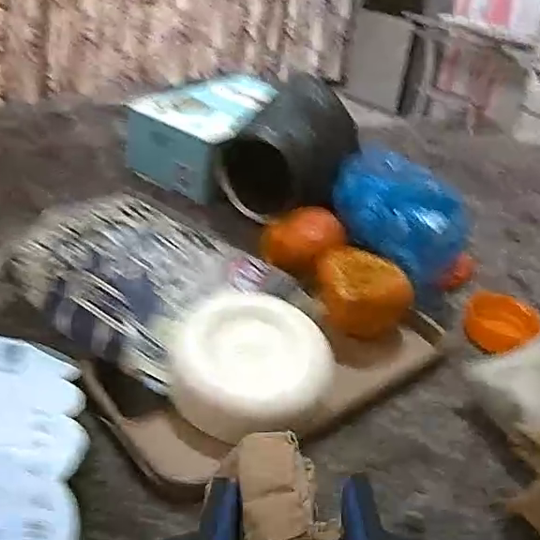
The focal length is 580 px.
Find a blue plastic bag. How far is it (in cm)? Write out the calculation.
Position in the image: (394, 206)
Edges: (341, 168), (457, 257)
Span in pixels = √((457 − 341)² + (257 − 168)²) = 146 px
Real span ≈ 7.2 cm
Distance = focal length × real span ÷ span in pixels = 580 × 7.2 ÷ 146 = 28.6 cm
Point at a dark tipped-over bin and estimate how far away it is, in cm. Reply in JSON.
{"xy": [279, 164], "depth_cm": 31.7}
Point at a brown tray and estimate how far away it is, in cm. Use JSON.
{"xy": [175, 457], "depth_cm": 18.7}
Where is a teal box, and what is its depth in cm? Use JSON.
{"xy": [175, 130], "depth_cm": 31.4}
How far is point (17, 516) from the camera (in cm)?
14.2
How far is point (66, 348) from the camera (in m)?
0.222
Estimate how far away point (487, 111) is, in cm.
246.6
